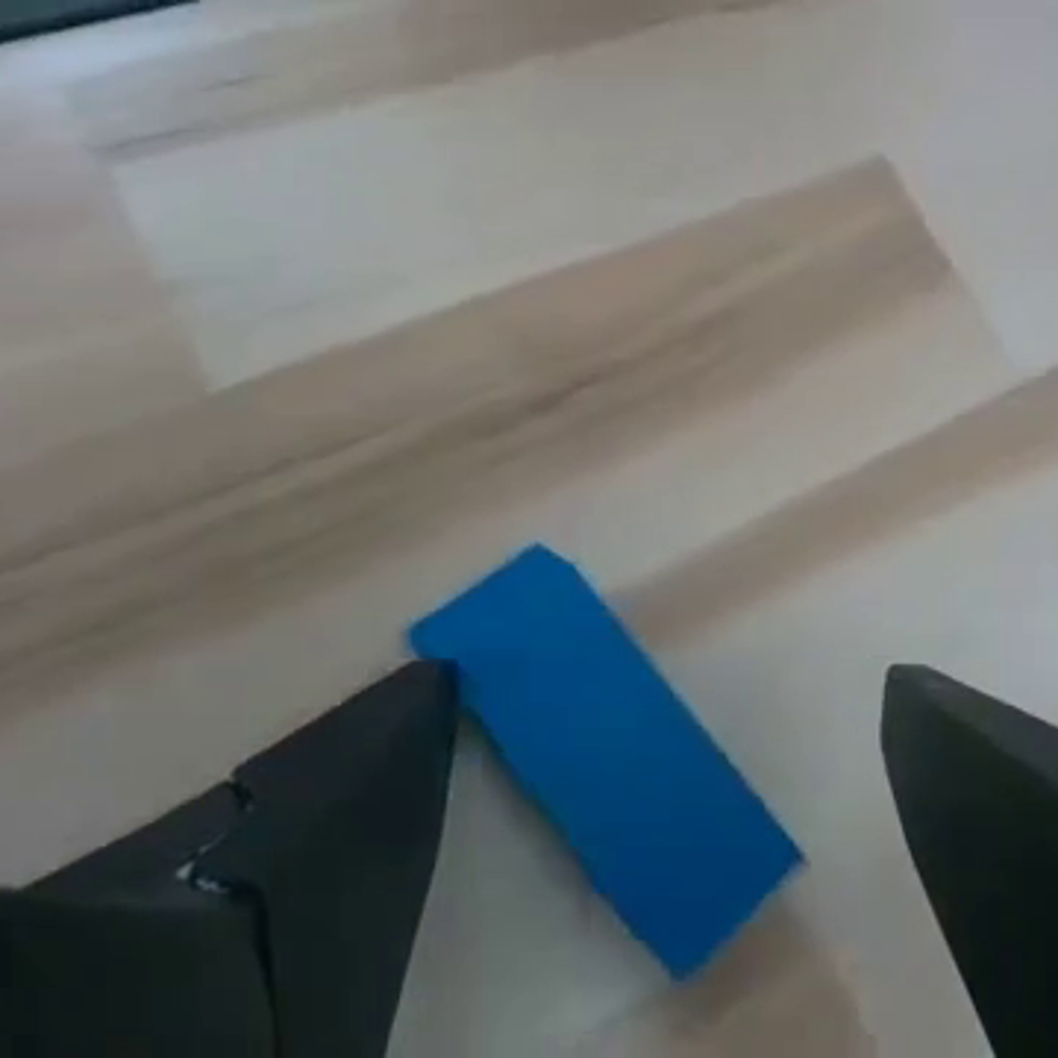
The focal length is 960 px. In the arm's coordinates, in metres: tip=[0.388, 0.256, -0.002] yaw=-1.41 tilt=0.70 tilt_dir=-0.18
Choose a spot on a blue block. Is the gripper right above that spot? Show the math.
Blue block: pixel (606, 753)
Going straight down, the gripper lands at: (650, 704)
Error right in the image ≈ -0.006 m
Error up in the image ≈ -0.006 m
Image right, in the arm's axes = (cos(yaw), sin(yaw)) = (cos(-1.41), sin(-1.41)) = (0.160, -0.987)
Image up, in the arm's axes = (-sin(yaw), cos(yaw)) = (0.987, 0.160)
Move = error right × image right + error up × image up = -0.006 × (0.160, -0.987) + (-0.006) × (0.987, 0.160) = (-0.007, 0.005) m
Goal = tip + move = (0.388, 0.256) + (-0.007, 0.005) = (0.381, 0.261) m
Length of the move = √((-0.007)² + 0.005²) = 0.009 m
Lined up (within 0.02 m)? 0.009 < 0.02, so yes
